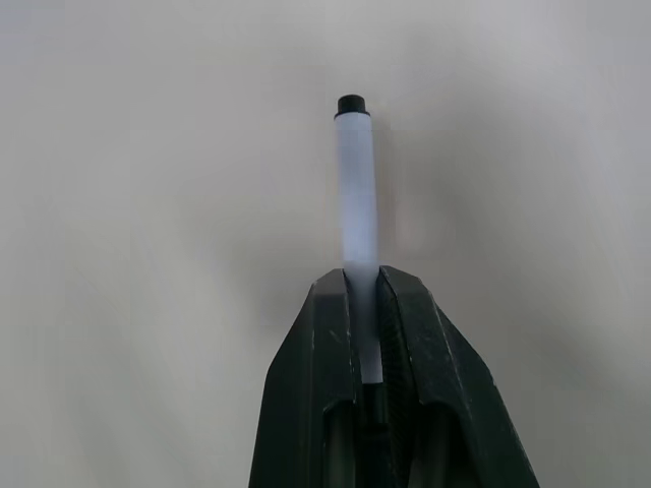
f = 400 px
- the white marker at (x=357, y=184) distance from lens (inches): 4
- distance from camera to the spot at pixel (x=427, y=237) (inches): 5
- the spot at pixel (x=338, y=284) to the white marker at (x=357, y=184) dist (inches): 1
- the spot at pixel (x=346, y=318) distance from viewpoint (inches): 3
- which farther the spot at pixel (x=243, y=265) vs the spot at pixel (x=338, y=284): spot at pixel (x=243, y=265)
- the spot at pixel (x=243, y=265) ↔ the spot at pixel (x=346, y=318) distance (inches): 2
- the spot at pixel (x=372, y=322) depth from viewpoint (inches): 3
